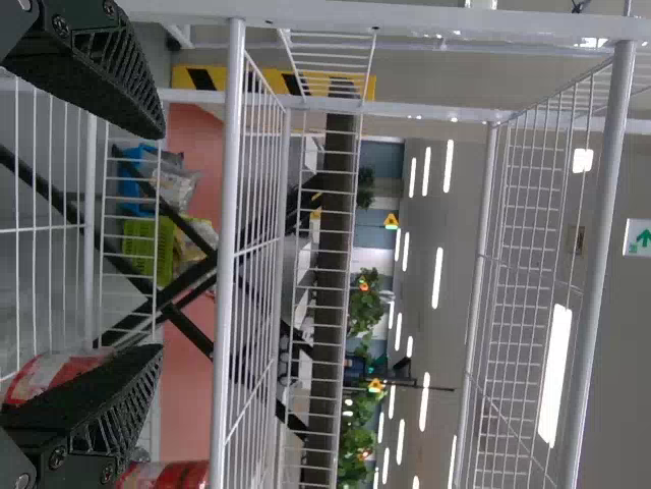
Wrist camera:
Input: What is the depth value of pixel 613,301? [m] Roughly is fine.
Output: 2.19 meters
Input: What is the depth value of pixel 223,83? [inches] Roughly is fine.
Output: 61 inches
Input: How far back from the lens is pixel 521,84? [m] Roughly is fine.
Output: 1.45 meters
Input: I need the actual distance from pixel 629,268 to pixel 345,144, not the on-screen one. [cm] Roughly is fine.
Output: 226 centimeters
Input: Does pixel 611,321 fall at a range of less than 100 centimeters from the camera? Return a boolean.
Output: False
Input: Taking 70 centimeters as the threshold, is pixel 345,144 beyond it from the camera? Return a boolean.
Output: False
